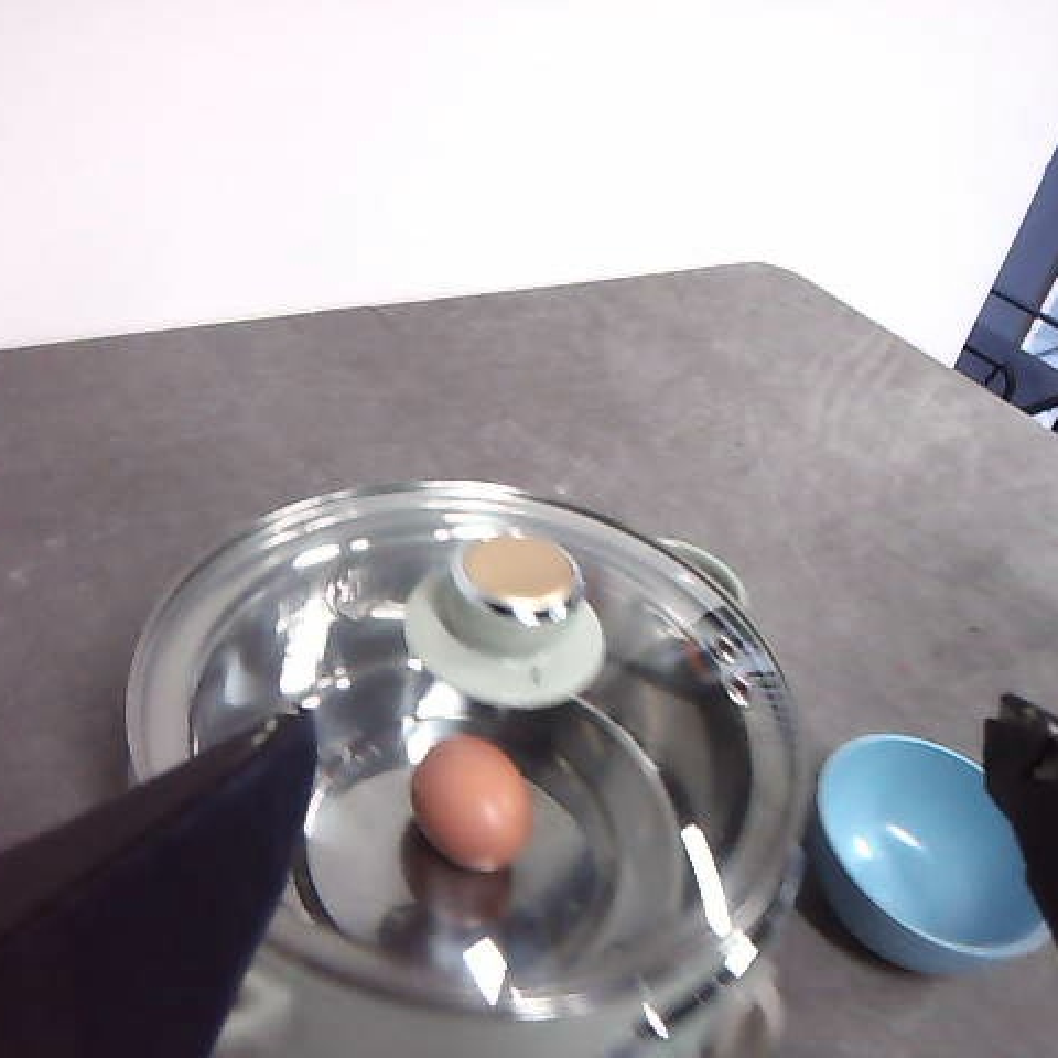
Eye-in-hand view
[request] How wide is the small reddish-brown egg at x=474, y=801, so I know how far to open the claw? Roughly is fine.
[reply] Maybe 5 cm.
